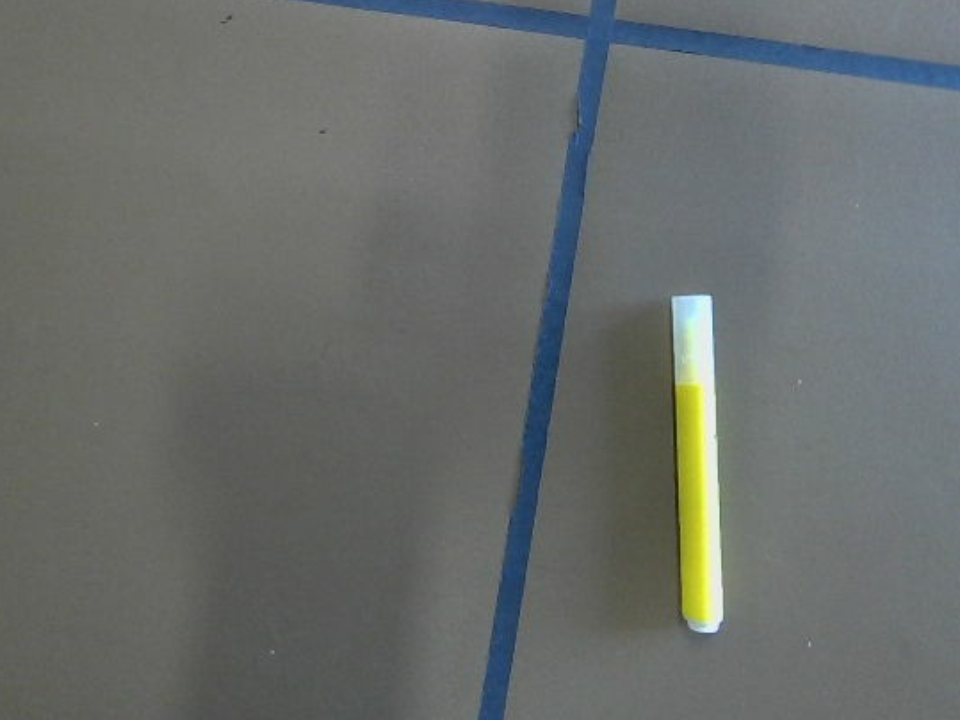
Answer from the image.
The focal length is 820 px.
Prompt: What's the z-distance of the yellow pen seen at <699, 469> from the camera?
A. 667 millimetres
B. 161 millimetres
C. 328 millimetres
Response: C

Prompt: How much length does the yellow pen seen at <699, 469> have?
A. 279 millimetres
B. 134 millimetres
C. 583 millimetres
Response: B

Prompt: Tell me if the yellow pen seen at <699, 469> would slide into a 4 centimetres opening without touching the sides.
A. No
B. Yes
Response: B

